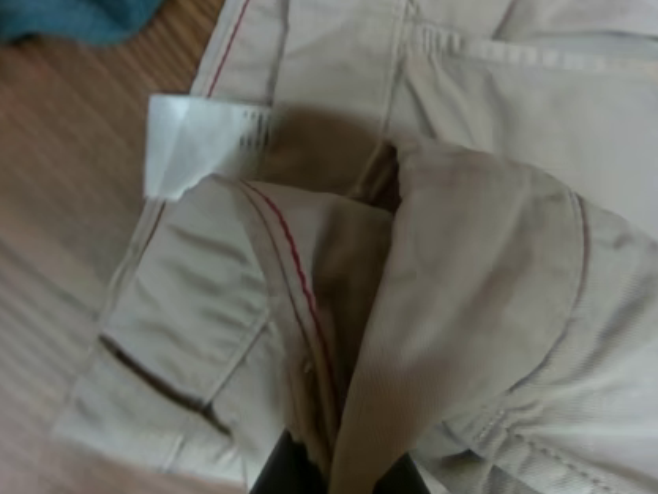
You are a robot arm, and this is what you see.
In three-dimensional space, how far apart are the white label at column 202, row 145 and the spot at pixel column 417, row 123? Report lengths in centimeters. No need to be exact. I get 8 cm.
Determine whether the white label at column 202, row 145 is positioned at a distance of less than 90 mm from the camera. nope
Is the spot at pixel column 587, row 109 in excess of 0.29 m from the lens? nope
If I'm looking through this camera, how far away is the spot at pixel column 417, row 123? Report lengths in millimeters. I'd say 190 mm.
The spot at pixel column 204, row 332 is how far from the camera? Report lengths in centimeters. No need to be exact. That's 20 cm.
